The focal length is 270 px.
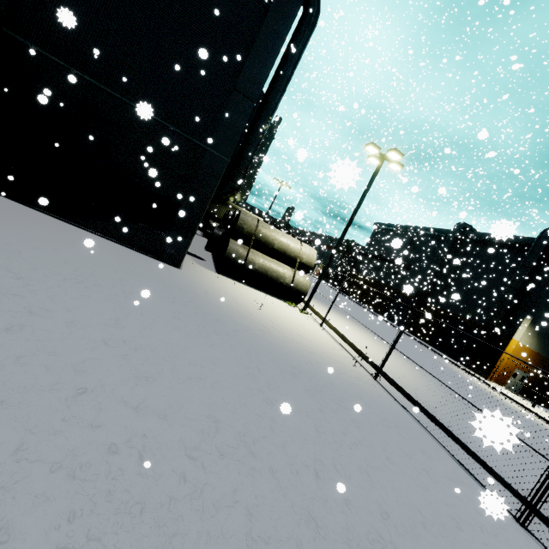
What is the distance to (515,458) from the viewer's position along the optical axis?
8969mm

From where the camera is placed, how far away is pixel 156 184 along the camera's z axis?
9.66 meters

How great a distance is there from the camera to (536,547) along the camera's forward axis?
16.8 ft

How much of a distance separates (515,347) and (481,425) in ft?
123

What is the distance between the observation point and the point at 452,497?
5344 mm

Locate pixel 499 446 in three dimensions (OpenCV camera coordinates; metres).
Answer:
(1.09, 0.84, 1.33)

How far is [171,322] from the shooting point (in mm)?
6734

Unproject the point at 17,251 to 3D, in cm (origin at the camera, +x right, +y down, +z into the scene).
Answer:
(-598, -53, 639)

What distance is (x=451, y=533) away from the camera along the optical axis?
4.38 meters

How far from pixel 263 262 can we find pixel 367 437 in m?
11.0

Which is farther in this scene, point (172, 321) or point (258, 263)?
point (258, 263)

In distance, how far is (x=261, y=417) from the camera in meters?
4.87

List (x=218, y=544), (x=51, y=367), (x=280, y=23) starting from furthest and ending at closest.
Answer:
(x=280, y=23) > (x=51, y=367) > (x=218, y=544)

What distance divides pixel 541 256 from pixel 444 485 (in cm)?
3423

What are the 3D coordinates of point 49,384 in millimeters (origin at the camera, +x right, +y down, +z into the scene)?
(-2818, 1380, 3436)

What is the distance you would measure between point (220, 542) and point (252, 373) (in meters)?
3.56

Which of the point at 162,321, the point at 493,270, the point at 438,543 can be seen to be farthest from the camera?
the point at 493,270

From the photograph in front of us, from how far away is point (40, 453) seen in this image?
8.79ft

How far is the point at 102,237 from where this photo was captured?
10.9m

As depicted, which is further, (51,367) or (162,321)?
(162,321)

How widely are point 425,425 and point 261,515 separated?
7.24 meters

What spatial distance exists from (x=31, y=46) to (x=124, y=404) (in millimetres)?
12266

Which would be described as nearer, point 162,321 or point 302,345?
point 162,321
